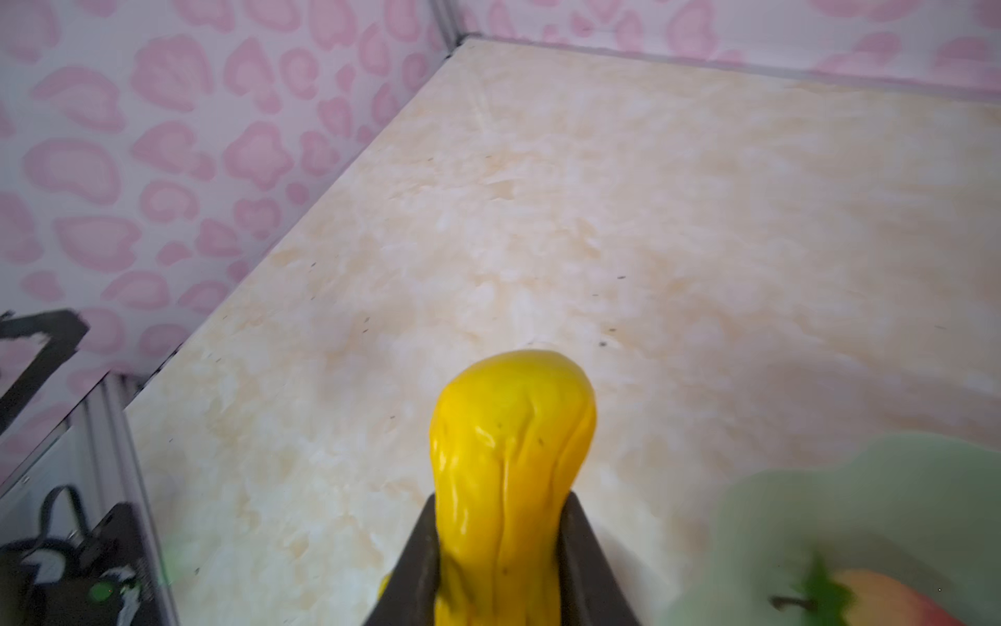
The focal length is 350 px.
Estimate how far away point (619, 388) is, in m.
0.266
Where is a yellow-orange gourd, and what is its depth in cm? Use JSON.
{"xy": [512, 422], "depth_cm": 7.6}
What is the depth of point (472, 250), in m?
0.374
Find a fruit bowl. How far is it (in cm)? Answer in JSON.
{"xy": [898, 514], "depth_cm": 19.0}
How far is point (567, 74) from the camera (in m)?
0.449
